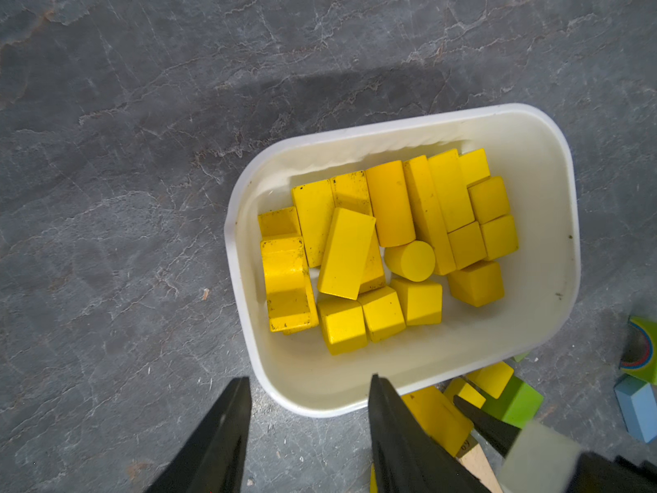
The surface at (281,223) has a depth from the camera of 20.7 centimeters.
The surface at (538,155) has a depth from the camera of 21.8 centimeters.
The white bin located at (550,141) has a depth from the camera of 20.8 centimeters.
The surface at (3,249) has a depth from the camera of 17.3 centimeters.
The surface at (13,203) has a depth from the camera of 17.2 centimeters.
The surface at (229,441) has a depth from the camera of 7.2 centimeters.
